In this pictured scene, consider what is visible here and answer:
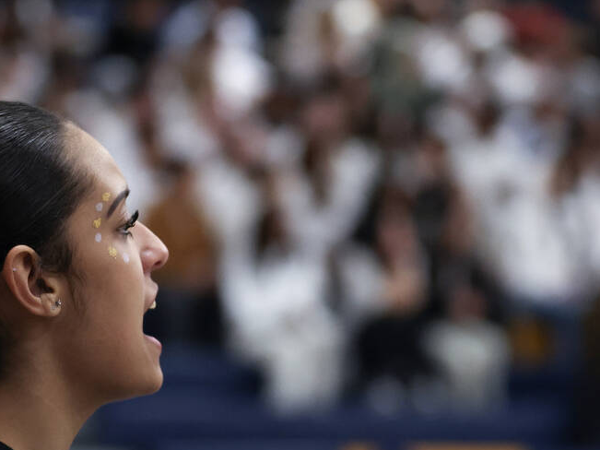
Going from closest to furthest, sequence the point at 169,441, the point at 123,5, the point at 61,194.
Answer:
the point at 61,194
the point at 169,441
the point at 123,5

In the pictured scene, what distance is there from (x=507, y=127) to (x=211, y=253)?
3394 mm

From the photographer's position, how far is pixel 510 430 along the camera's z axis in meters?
13.5

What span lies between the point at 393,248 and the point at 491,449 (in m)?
1.25

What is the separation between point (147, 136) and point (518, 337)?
231cm

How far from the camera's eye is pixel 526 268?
1511cm

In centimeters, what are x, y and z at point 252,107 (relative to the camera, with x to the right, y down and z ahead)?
(-27, -67, 1545)

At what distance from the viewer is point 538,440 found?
1363cm

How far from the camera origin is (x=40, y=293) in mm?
2584

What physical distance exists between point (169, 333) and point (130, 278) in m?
10.8

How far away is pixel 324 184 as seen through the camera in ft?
46.5

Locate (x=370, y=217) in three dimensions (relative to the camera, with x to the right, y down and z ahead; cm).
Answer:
(37, -4, 1405)

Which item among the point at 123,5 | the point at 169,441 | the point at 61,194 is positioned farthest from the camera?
the point at 123,5

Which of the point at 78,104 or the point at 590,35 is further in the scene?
the point at 590,35

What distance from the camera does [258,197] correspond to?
545 inches

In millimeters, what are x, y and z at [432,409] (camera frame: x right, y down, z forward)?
(664, 925, 13480)

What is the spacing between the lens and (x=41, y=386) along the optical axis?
264cm

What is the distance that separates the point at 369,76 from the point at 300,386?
136 inches

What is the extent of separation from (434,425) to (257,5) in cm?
659

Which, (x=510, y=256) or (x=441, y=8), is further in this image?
(x=441, y=8)

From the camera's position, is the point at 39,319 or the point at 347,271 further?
the point at 347,271

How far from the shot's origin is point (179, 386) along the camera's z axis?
43.4ft

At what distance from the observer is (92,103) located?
14565 millimetres
